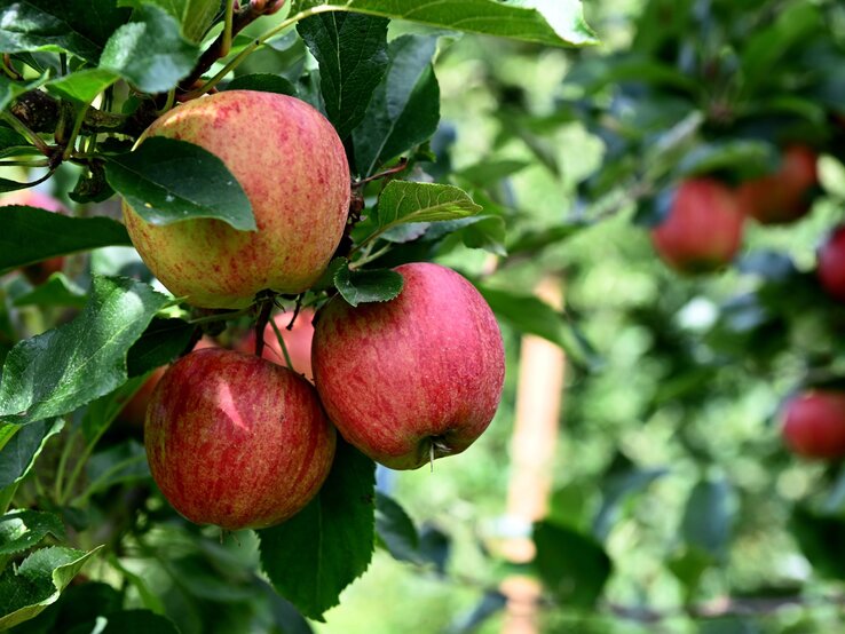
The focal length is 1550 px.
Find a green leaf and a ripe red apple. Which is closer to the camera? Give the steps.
Green leaf: pixel (324, 537), depth ≈ 60.2 cm
Ripe red apple: pixel (275, 193), depth ≈ 50.1 cm
Compare the depths: 50.1 < 60.2
Closer to the camera: ripe red apple
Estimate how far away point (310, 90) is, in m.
0.596
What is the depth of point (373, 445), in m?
0.539
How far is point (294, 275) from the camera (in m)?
0.519
